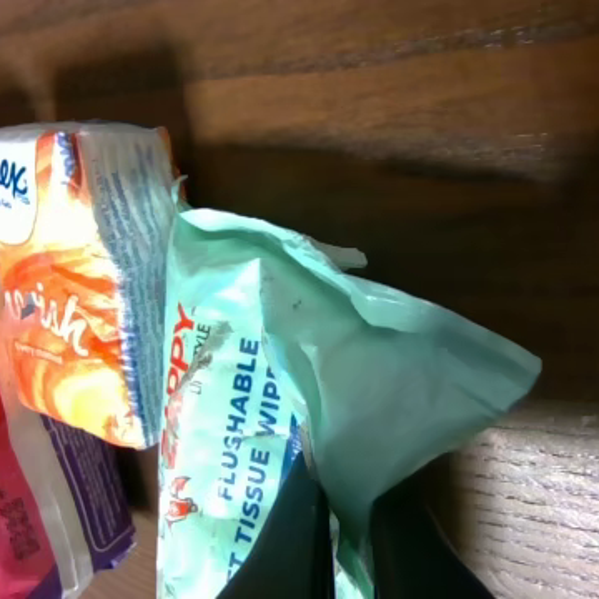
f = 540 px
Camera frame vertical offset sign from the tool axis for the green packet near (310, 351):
Up.
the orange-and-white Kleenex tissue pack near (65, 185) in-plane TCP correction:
0.048 m left, 0.049 m up.
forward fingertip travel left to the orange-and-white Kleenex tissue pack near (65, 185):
0.024 m.
